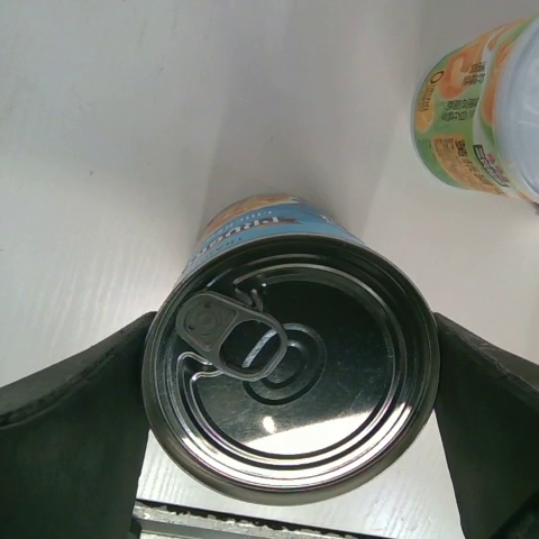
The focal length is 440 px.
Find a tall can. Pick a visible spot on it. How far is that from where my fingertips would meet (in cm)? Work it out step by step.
Where the fingertips would meet: at (294, 324), depth ≈ 14.9 cm
Tall can: at (291, 367), depth ≈ 12.5 cm
Forward = object depth - fingertip depth = 12.5 - 14.9 = -2.4 cm
Right of the fingertips ≈ -0.1 cm
Down from the fingertips ≈ 0.9 cm
Straight-line distance = √(forward² + right² + down²) = √((-2.4)² + (-0.1)² + 0.9²) = 2.6 cm
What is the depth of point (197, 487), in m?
0.26
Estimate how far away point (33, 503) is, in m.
0.07
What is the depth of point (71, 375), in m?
0.09
